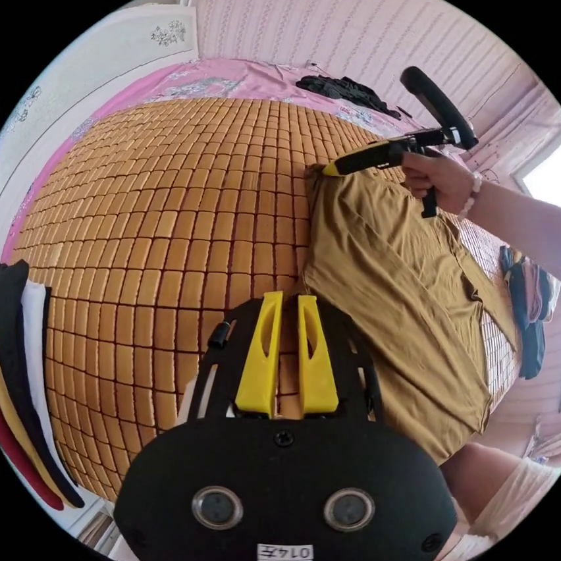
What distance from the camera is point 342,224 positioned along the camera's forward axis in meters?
0.263

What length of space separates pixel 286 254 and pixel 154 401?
0.236 meters

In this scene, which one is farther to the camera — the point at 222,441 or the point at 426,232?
the point at 426,232

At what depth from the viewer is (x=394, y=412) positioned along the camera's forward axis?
0.184m

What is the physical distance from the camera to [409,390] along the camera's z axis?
0.199m

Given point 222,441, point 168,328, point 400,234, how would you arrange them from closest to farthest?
point 222,441
point 168,328
point 400,234

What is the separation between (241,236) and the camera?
0.234 metres

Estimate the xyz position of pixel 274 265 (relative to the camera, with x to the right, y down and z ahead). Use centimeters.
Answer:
(-0.8, -1.9, 22.9)

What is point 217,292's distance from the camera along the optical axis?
0.201m

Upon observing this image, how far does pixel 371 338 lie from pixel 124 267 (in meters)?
0.330

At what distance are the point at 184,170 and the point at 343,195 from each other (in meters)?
0.271

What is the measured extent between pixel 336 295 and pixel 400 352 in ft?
0.427

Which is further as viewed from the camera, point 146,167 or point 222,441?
point 146,167

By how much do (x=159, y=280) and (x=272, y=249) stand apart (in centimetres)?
14.5

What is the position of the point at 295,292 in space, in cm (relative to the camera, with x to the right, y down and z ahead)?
(1.8, 1.3, 21.6)

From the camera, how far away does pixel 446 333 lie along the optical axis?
0.251 metres

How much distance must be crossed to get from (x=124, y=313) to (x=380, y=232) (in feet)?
1.275

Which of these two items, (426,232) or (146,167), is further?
(426,232)

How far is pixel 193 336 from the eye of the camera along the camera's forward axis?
179mm

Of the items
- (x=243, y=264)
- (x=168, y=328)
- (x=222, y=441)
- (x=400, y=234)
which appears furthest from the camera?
(x=400, y=234)

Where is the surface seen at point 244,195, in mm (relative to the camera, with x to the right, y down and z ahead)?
(-54, -125, 258)

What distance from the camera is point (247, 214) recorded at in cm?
24.8

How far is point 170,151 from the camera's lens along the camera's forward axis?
0.271m
